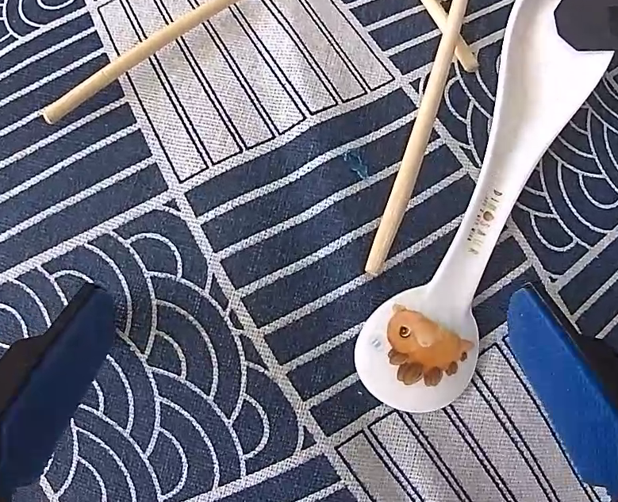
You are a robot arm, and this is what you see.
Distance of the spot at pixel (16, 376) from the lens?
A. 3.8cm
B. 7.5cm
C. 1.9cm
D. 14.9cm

B. 7.5cm

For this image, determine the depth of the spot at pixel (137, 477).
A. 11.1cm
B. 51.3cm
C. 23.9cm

A. 11.1cm

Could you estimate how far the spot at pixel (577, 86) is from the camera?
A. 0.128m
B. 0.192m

A. 0.128m

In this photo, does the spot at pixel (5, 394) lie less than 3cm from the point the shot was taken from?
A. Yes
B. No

B. No

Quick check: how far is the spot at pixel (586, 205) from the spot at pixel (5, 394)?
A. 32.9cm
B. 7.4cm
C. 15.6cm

C. 15.6cm

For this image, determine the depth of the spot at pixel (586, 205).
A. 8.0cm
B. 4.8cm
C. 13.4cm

C. 13.4cm

